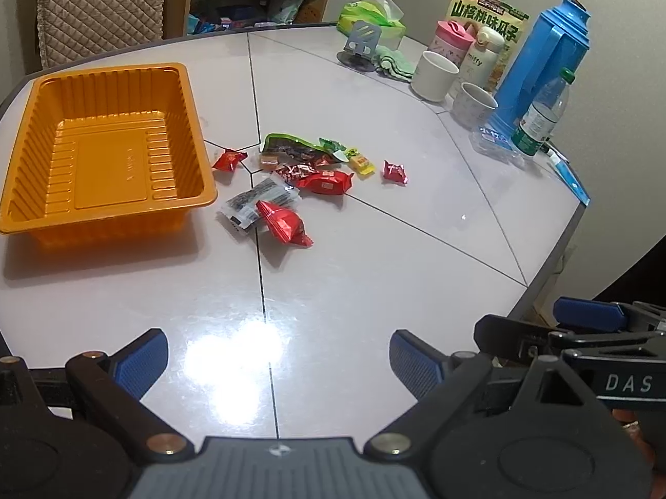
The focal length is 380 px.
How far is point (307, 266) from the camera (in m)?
0.41
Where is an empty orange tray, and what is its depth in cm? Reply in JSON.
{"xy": [32, 203], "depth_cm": 34.4}
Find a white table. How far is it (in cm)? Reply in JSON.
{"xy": [366, 275], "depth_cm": 41.9}
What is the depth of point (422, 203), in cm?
51.2
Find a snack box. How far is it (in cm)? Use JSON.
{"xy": [488, 19], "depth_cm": 70.1}
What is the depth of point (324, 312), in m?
0.38
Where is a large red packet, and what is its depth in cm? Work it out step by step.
Pixel: (283, 222)
Opposite edges: (269, 232), (298, 215)
Size in pixels = √((298 − 269)² + (232 − 215)²) = 34 px
Actual size ≈ 3.5 cm
Distance = focal length × actual size ÷ size in pixels = 380 × 3.5 ÷ 34 = 39.1 cm
